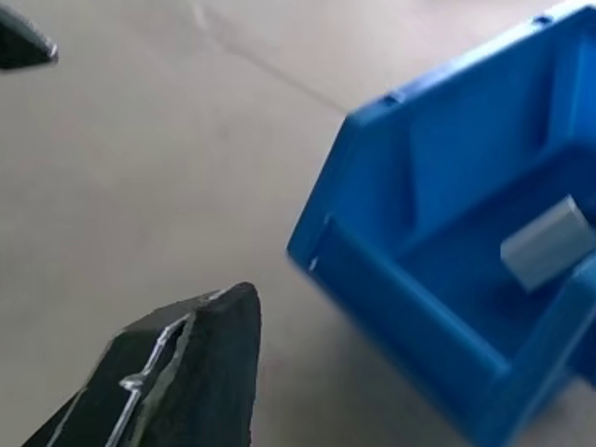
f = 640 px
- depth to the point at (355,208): 24.4 centimetres.
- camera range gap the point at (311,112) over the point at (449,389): 19.0 centimetres.
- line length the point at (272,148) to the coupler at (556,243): 17.8 centimetres.
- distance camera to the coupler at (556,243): 24.0 centimetres.
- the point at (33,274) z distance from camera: 33.0 centimetres.
